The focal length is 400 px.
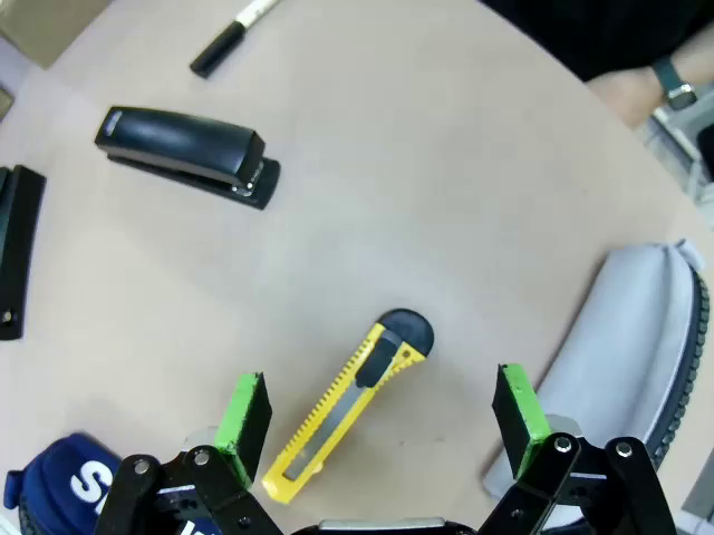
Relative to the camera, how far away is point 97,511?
0.572 ft

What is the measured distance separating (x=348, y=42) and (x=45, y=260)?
26.8 cm

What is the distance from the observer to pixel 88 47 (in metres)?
0.24

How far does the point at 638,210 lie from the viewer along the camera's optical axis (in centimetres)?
28.3

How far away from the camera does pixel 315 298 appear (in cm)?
24.5

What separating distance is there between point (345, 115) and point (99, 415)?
0.26 m

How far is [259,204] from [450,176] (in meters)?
0.13

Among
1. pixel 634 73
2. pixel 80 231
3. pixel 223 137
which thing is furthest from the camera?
pixel 634 73

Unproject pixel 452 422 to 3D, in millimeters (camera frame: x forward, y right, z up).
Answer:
(248, 62, -96)

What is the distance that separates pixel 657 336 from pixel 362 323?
0.19m

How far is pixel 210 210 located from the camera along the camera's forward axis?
0.24 metres

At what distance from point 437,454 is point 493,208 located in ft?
0.55

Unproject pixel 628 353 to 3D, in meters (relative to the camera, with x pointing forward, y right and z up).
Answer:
(0.214, 0.172, -0.049)

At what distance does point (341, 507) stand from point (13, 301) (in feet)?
0.86

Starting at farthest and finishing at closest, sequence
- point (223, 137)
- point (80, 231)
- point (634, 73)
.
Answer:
1. point (634, 73)
2. point (80, 231)
3. point (223, 137)

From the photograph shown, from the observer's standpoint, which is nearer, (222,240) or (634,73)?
(222,240)

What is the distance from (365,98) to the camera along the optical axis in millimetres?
262

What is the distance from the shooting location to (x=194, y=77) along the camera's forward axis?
24.9cm

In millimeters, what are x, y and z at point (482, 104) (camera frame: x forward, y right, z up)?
(273, 93, 127)

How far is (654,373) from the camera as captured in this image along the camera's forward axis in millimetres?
190

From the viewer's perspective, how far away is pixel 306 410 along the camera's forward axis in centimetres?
23.8

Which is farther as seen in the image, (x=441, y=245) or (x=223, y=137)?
(x=441, y=245)
